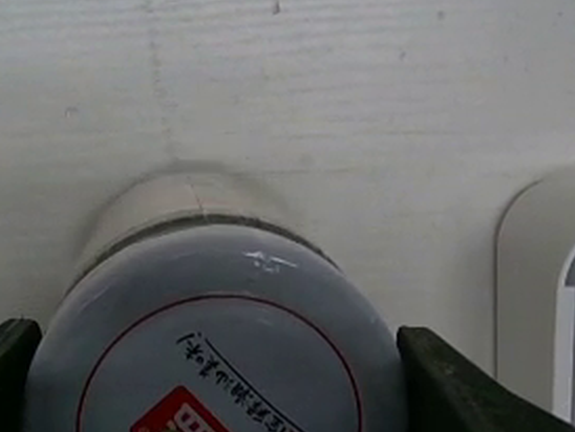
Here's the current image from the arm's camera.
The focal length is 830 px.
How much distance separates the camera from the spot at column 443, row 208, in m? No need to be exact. approximately 0.23m
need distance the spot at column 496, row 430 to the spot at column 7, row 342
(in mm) approximately 76mm
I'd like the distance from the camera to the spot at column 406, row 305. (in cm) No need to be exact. approximately 23cm
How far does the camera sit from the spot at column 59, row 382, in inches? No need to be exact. approximately 5in
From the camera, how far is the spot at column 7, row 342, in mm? approximately 128mm
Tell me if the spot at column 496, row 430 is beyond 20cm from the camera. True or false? false
